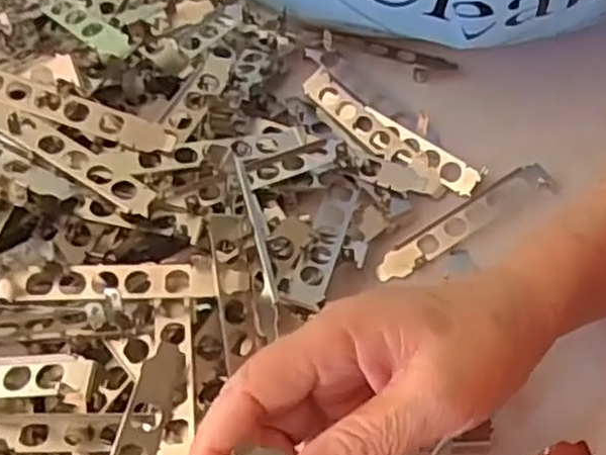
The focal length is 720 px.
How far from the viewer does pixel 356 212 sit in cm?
42.8

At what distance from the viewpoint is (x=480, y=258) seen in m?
0.415

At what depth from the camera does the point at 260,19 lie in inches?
20.94

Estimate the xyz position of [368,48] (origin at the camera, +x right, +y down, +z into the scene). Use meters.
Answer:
(0.047, -0.118, 0.502)

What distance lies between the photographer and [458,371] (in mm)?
260

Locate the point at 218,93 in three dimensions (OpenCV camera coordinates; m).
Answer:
(-0.046, -0.075, 0.446)

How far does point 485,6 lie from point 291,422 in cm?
24.7

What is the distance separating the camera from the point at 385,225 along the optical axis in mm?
422

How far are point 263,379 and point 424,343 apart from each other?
61 mm

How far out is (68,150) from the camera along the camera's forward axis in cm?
41.3

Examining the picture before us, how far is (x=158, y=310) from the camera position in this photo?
15.21 inches

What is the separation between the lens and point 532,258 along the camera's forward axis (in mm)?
305

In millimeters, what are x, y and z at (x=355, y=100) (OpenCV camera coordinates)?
(36, -79, 476)

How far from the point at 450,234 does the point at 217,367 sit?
0.155 metres

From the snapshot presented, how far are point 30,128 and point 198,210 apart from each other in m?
0.099

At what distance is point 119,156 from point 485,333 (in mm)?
235

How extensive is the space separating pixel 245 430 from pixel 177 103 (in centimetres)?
24.6

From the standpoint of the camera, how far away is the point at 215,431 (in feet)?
0.847
